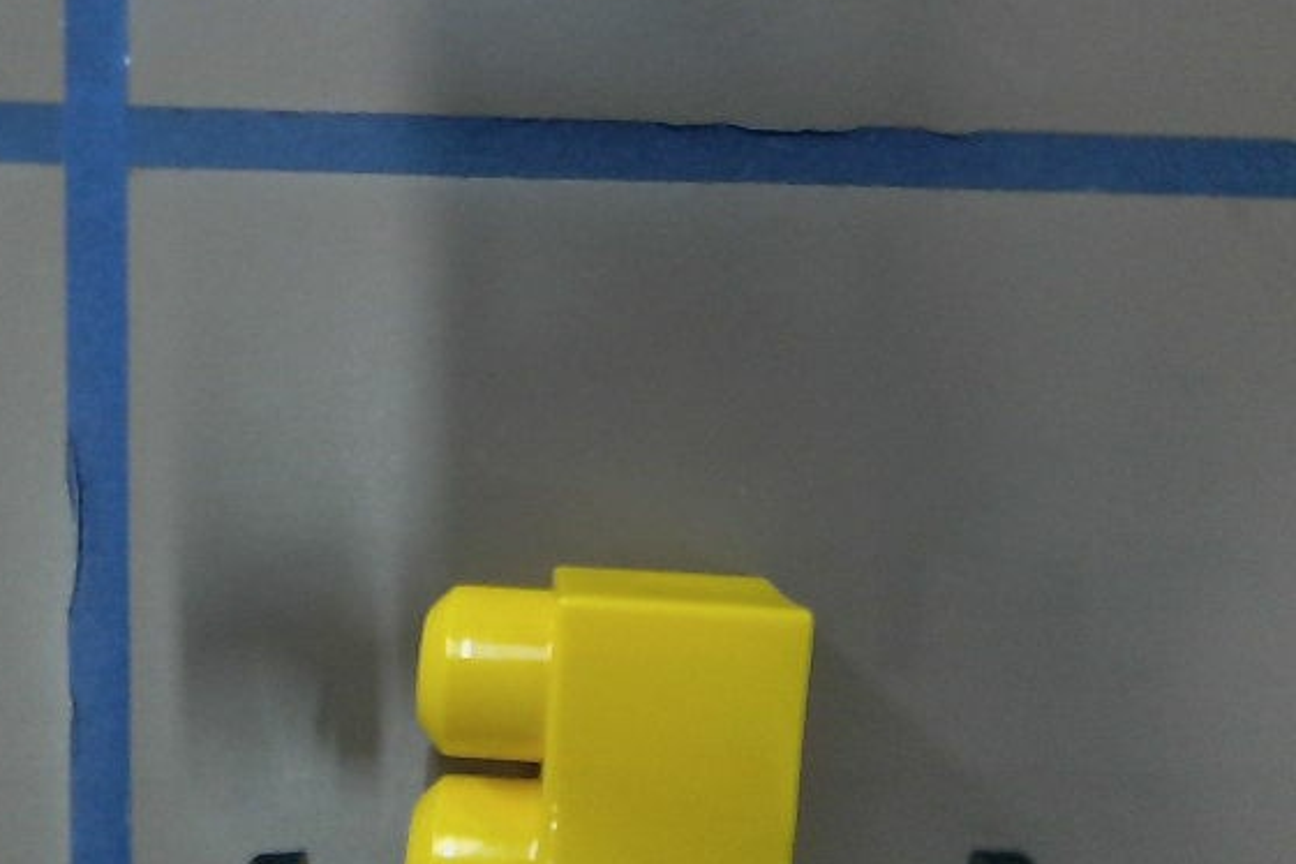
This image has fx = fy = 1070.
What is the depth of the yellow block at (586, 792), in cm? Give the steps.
True span ≈ 5.7 cm
Edges: (435, 783), (797, 805)
Span in the image = √((797 − 435)² + (805 − 783)²) = 363 px
Distance = focal length × true span ÷ span in the image = 1070 × 5.7 ÷ 363 = 16.8 cm
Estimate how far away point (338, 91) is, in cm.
17.7
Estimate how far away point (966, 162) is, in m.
0.182
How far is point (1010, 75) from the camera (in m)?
0.182
